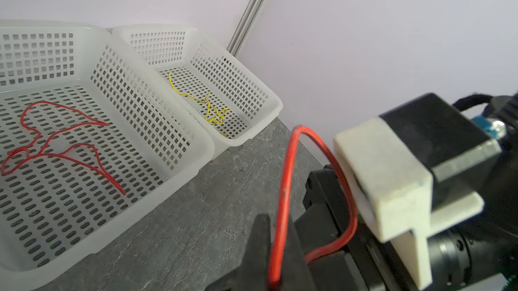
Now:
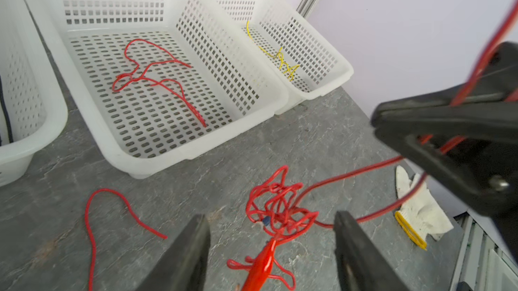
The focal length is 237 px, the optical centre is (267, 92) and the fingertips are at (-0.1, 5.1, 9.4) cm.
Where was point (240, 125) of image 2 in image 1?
[167, 190]
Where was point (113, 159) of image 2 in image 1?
out of view
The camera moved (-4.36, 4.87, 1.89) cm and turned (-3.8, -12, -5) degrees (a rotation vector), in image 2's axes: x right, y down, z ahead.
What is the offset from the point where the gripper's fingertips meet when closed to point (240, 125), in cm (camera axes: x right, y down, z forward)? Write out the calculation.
In image 1: (167, 190)
Lens distortion: small, but non-square pixels can throw off triangulation
Depth by eye ≈ 29.6 cm
Right of the camera ≈ -3.4 cm
Down from the camera ≈ 3.8 cm
Offset = (right, down, depth) − fingertips = (-3.4, 3.8, 29.6) − (-0.1, 5.1, 9.4) = (-3.3, -1.3, 20.2) cm
Would closing now pinch that exact spot? no
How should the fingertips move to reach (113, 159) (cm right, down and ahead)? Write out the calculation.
In image 1: out of view, so can't triangulate
Depth by eye ≈ 20.4 cm
Right of the camera ≈ -13.3 cm
Down from the camera ≈ 5.4 cm
Offset = (right, down, depth) − fingertips = (-13.3, 5.4, 20.4) − (-0.1, 5.1, 9.4) = (-13.2, 0.3, 11.0) cm
Would closing now pinch that exact spot? no
